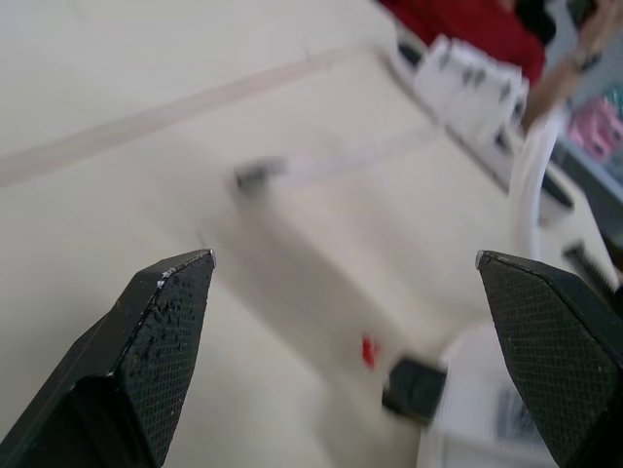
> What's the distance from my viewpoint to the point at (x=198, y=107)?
The camera is 18.5 cm from the point at (x=198, y=107).
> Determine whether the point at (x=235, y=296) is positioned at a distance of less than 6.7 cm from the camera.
no
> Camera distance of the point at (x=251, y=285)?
Depth: 13.9 cm.
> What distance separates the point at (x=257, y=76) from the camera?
The depth is 24.0 cm.
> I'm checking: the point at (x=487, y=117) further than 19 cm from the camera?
yes
